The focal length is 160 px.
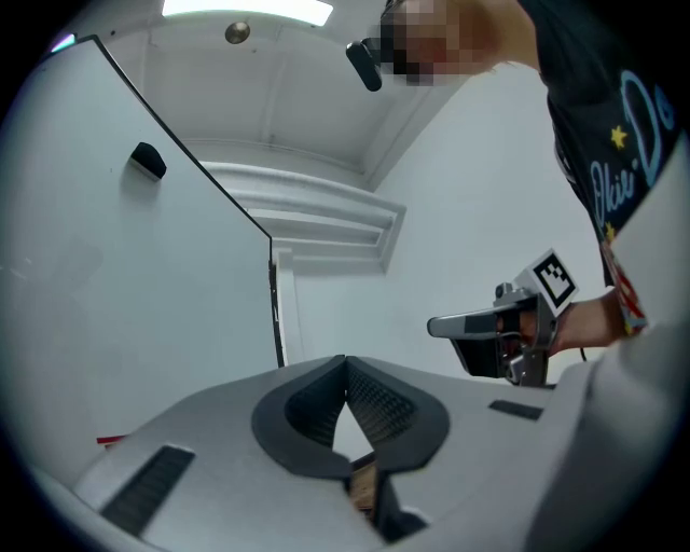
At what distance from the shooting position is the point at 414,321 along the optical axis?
4.099 ft

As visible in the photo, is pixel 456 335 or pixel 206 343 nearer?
pixel 456 335

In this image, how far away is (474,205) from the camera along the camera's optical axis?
31.28 inches

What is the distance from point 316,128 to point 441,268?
206.3 cm

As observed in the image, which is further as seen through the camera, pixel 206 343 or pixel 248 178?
pixel 248 178

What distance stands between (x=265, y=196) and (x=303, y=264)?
0.590 m

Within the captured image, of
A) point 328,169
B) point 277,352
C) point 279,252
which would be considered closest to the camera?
point 277,352

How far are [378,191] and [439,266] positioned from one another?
114.2 cm

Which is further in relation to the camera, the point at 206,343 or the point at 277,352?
the point at 277,352

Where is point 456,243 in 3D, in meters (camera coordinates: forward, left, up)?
(0.932, -0.746, 0.219)

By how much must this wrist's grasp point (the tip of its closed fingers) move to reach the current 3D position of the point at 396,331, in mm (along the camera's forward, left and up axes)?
(1323, -488, -463)

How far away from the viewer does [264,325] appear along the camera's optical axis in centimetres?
68.3

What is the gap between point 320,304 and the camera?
1.244 m

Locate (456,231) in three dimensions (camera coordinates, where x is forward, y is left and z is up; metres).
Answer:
(0.930, -0.752, 0.299)

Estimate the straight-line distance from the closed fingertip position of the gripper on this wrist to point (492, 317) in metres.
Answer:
0.148

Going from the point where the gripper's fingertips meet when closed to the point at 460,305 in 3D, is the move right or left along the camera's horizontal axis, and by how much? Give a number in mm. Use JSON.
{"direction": "right", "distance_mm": 746}

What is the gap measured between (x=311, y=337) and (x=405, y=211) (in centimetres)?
131.5

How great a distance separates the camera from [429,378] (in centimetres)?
6.4

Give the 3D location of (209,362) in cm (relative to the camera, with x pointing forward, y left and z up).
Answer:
(35.5, 38.1, -24.8)

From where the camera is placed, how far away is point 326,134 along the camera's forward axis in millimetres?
1628

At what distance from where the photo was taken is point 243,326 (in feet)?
1.789

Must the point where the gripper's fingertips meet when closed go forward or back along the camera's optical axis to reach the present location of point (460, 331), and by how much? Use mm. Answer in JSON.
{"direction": "forward", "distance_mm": 38}

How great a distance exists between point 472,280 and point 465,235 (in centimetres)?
28.9

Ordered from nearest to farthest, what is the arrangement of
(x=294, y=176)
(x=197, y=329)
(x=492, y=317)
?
1. (x=492, y=317)
2. (x=197, y=329)
3. (x=294, y=176)

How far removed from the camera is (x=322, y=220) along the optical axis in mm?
1379

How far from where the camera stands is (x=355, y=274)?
1.489 meters

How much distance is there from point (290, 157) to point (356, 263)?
4.892 ft
